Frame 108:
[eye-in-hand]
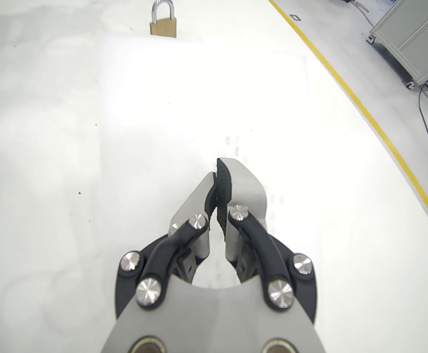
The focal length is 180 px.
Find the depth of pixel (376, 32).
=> Maybe 217.0 cm.
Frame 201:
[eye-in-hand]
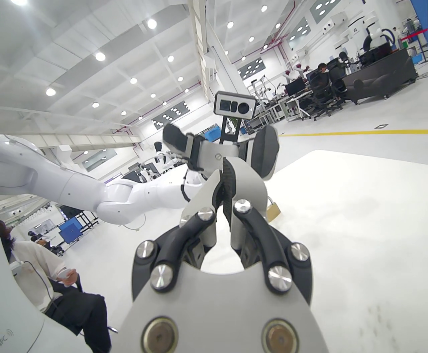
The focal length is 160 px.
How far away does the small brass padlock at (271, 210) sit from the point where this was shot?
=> 42.5 cm from the camera.
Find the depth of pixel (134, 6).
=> About 290.6 cm from the camera.
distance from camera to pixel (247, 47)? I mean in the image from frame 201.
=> Estimated at 665.8 cm.
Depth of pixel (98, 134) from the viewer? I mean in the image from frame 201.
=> I'd estimate 657.3 cm.
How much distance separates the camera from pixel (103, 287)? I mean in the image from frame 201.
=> 210.4 cm, roughly.
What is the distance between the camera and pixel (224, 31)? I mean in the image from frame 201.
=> Depth: 510.5 cm.
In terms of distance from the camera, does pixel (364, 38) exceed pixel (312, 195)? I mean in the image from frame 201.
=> Yes.
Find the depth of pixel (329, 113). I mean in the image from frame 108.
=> The camera is 31.0 cm from pixel (329, 113).
